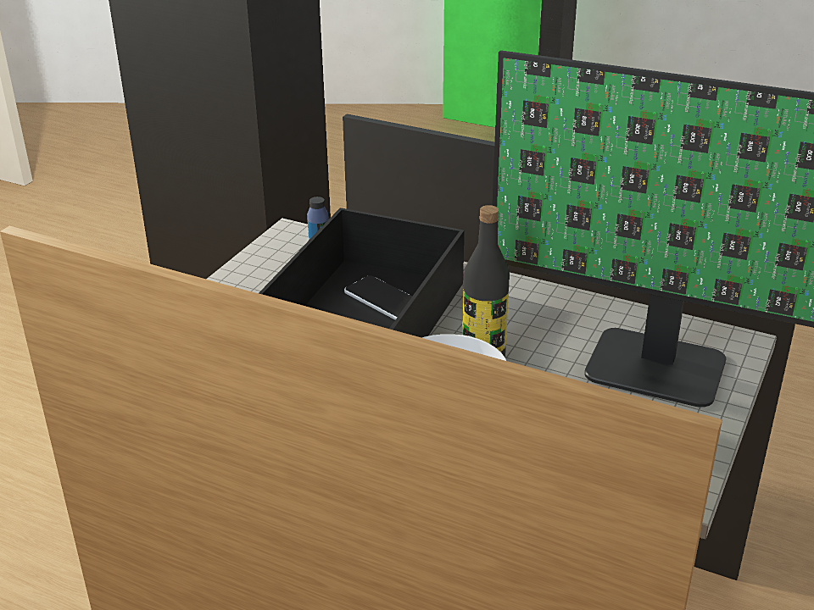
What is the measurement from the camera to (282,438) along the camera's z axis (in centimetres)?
155.8

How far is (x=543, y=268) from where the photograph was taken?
1852 millimetres

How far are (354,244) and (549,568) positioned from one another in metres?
0.902

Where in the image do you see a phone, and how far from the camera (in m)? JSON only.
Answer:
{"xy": [379, 296], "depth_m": 2.052}

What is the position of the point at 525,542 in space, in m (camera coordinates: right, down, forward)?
(0.159, 0.319, 1.440)

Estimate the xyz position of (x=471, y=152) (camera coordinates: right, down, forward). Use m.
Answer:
(0.143, -0.343, 2.402)

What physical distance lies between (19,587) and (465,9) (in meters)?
3.191

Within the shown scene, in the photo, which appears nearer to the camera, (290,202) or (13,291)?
(290,202)

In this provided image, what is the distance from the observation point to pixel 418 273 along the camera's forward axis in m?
2.127

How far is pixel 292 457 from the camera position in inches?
61.78

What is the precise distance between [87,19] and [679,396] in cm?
415.1

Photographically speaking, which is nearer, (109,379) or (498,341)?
(109,379)

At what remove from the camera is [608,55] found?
513.1 centimetres

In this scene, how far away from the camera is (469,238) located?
2.521 meters

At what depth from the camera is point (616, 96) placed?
5.389ft

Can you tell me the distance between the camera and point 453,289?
2.051m

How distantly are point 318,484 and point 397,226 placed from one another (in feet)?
2.204

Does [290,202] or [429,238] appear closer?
[429,238]
